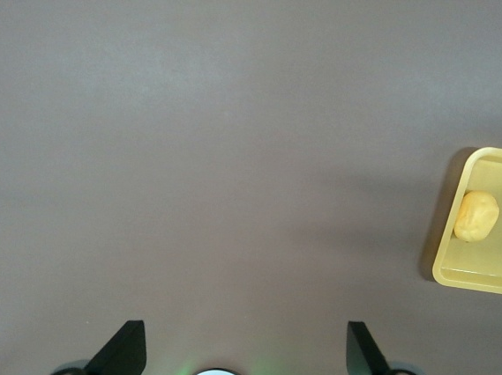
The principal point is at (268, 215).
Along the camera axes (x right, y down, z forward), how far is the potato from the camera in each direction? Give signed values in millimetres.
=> (364, 2, 594)
